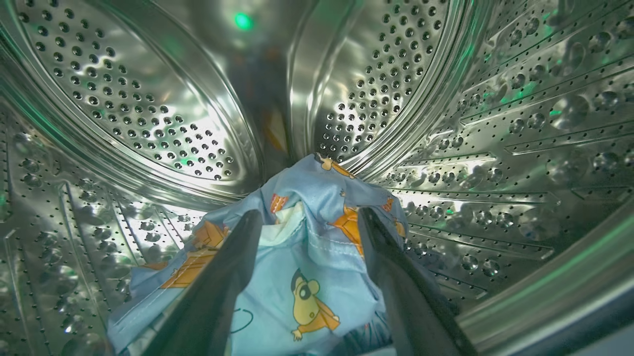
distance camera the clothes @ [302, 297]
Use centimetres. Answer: It's 15.1cm away.
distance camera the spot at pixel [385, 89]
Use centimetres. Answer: It's 33.5cm away.
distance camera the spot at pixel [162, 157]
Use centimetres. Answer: It's 34.6cm away.
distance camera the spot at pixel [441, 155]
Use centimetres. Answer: It's 30.0cm away.
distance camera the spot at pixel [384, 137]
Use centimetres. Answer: It's 36.8cm away.
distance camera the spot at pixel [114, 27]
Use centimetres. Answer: It's 25.4cm away.
